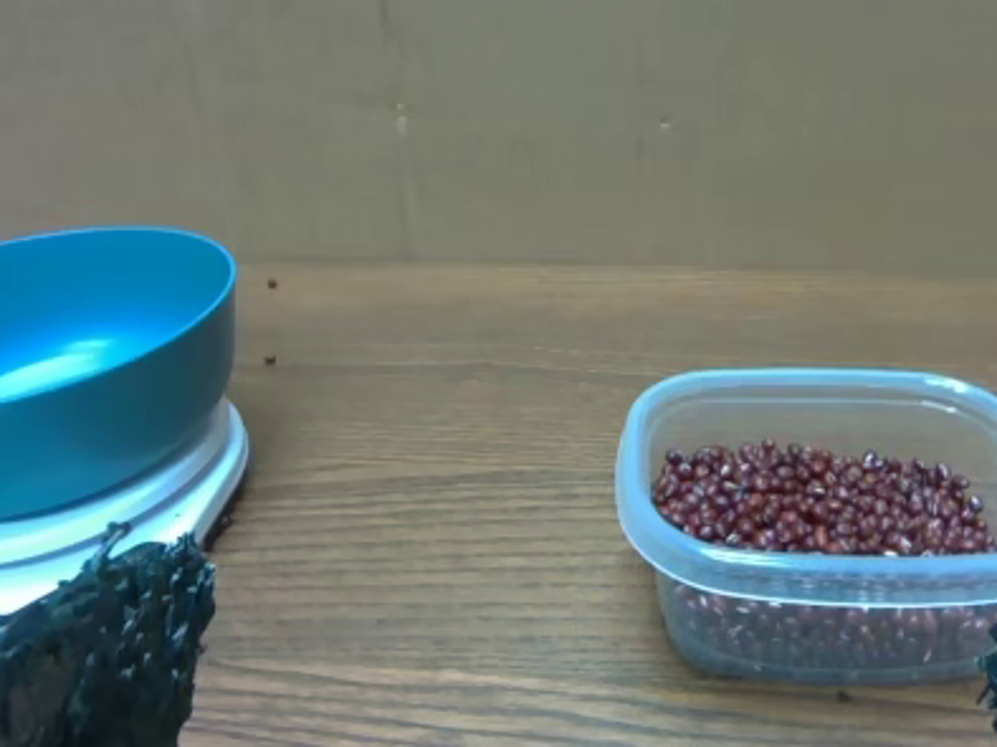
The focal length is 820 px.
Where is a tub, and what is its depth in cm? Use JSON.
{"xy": [823, 606], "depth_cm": 24.6}
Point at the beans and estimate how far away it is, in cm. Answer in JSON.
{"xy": [821, 500], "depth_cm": 32.1}
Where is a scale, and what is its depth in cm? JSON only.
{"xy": [51, 525], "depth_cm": 31.4}
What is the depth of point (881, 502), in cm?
32.3
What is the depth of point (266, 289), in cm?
59.3
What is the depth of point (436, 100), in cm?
58.4
